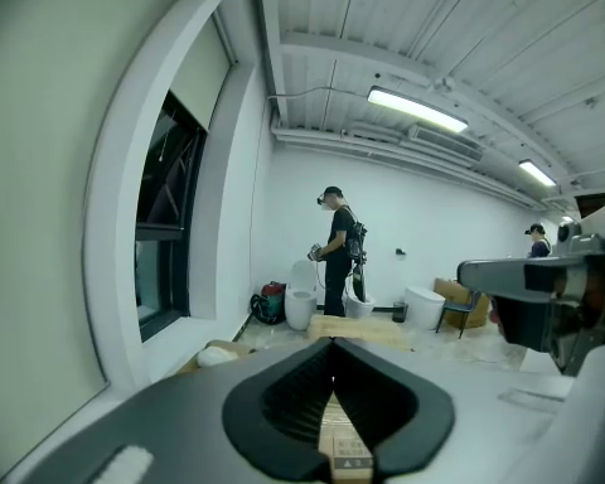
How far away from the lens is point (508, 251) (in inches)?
116.84

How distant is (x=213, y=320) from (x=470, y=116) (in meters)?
3.67

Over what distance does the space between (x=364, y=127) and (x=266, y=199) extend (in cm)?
183.5

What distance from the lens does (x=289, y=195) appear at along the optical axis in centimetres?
293.7

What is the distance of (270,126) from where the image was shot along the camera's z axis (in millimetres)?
2466

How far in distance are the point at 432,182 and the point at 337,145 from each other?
6.453 feet

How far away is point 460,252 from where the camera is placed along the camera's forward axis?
295.6 cm

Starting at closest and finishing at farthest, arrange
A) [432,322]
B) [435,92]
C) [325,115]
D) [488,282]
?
[488,282] < [435,92] < [432,322] < [325,115]

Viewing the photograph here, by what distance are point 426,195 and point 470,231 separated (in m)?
1.31

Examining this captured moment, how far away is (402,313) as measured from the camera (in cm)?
264.2

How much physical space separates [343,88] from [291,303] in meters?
2.72

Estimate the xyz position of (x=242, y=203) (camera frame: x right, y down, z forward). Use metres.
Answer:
(-0.583, -0.372, 1.838)

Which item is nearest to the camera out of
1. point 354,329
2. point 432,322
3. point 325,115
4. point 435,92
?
point 354,329

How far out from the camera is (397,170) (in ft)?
9.73

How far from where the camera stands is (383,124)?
2.48 metres

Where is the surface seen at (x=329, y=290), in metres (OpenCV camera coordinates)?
(0.266, 0.492, 1.866)

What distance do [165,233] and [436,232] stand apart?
381.1cm

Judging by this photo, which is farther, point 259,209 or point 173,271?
point 259,209

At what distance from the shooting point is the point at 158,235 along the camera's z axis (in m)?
1.10

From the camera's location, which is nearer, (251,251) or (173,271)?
(173,271)

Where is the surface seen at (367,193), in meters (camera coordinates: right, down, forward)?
(1.051, -0.815, 2.964)

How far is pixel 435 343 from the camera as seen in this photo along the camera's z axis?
6.069 ft

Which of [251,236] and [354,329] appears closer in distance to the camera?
[354,329]
